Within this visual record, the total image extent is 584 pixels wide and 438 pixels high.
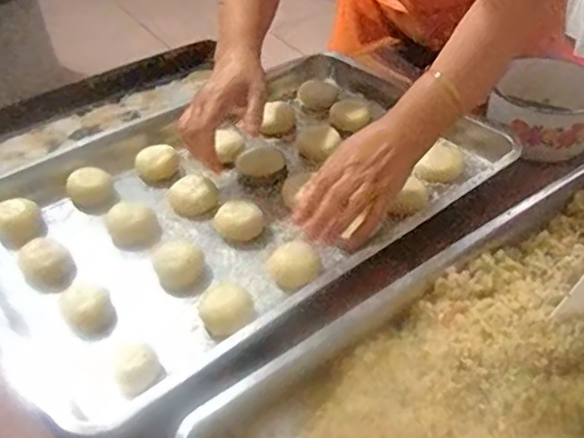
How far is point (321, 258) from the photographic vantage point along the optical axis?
0.66 meters

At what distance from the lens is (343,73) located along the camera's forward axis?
3.305ft

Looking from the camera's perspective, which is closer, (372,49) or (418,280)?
(418,280)

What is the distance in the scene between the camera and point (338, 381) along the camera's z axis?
0.56m

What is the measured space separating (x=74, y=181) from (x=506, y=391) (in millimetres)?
552

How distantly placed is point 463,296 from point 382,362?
11.0cm

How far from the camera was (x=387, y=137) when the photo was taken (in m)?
0.68

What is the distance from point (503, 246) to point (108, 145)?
517 mm

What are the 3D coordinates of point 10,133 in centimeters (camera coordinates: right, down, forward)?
(-55.2, -16.7, 129.8)

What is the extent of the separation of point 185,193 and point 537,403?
0.47 meters

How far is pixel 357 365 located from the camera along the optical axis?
0.56 metres

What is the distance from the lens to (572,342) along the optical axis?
47.8 cm

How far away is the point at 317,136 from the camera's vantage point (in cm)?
88.8

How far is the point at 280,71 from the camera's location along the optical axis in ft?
3.35

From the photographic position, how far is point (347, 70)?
1.01m

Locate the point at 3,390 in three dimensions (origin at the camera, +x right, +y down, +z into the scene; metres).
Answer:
(-0.264, 0.158, 0.598)

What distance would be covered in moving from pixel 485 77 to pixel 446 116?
0.06m

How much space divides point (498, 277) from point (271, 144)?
0.38 metres

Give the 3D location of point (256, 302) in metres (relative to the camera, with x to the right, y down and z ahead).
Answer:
(-0.034, 0.085, 0.646)
